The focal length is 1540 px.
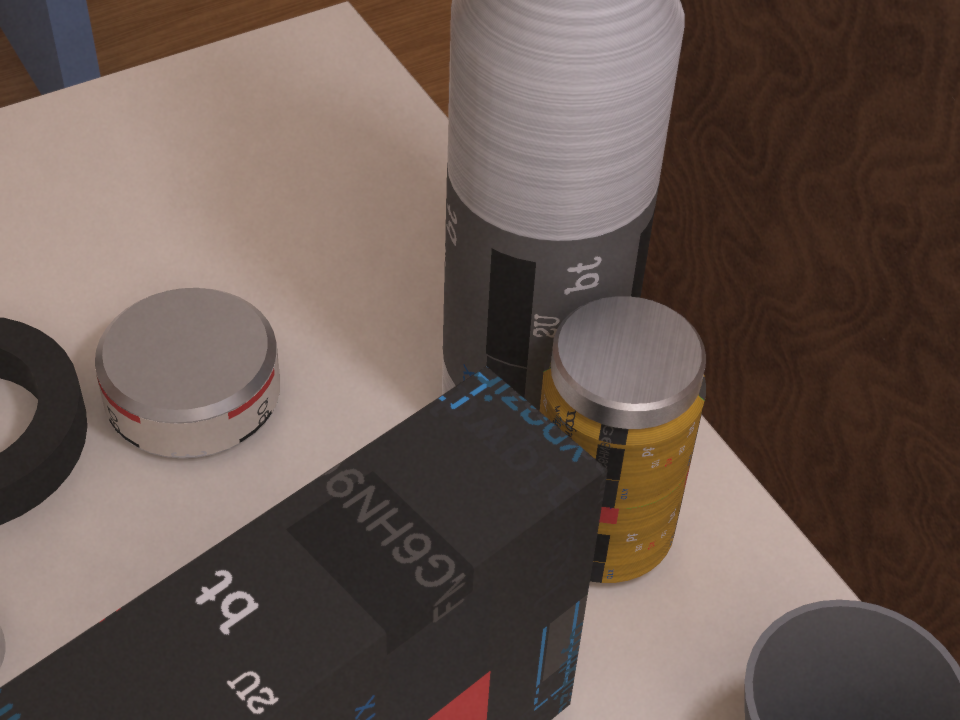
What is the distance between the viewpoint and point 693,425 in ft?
2.03

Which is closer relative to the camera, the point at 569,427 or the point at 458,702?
the point at 458,702

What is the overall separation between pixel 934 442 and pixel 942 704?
0.45 metres

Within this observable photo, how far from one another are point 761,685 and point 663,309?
0.505 feet

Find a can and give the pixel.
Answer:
(188, 372)

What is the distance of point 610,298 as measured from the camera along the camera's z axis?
62.9cm

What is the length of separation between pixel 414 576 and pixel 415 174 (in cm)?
40.9

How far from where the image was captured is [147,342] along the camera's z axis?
28.51 inches

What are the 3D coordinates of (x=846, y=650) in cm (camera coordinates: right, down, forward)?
(14.5, 11.5, 60.8)

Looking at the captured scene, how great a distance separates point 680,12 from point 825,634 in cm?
24.7

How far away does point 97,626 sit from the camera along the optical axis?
0.47 metres

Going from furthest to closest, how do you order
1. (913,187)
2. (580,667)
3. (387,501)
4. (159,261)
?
(913,187), (159,261), (580,667), (387,501)

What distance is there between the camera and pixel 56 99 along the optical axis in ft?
2.93

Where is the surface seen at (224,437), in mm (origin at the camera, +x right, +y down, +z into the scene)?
(-119, 36, 715)

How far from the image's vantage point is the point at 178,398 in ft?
2.30

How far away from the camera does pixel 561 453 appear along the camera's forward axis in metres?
0.53

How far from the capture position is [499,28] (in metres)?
0.55

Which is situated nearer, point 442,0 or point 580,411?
point 580,411
